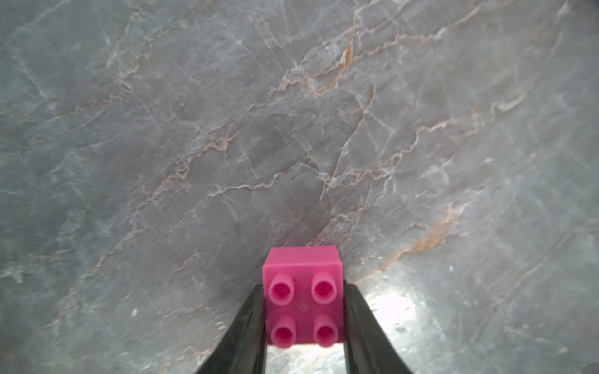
**Question:** distance gripper fingertips→the pink brick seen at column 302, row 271? Use a full sentence.
**Answer:** The pink brick sits 22 millimeters from the gripper's fingertips.

